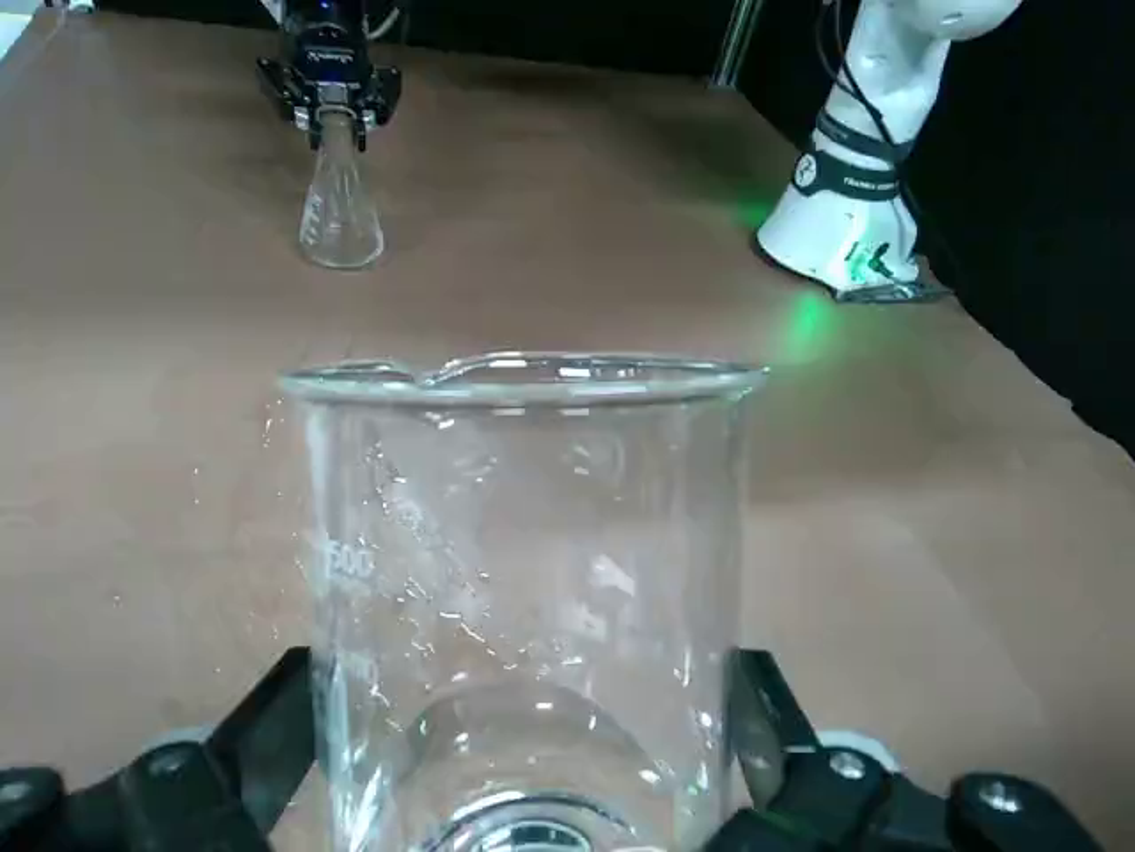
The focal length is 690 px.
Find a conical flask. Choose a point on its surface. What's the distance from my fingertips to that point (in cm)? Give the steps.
Where the fingertips would meet: at (534, 659), depth ≈ 15.6 cm
Conical flask: at (341, 231), depth ≈ 72.5 cm
Ahead = object depth - fingertip depth = 72.5 - 15.6 = 56.9 cm
Right of the fingertips ≈ -23.4 cm
Down from the fingertips ≈ -26.6 cm
Straight-line distance = √(ahead² + right² + down²) = √(56.9² + (-23.4)² + (-26.6)²) = 67.0 cm
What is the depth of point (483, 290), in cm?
73.9
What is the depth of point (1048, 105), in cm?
79.2
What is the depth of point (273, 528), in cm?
48.8
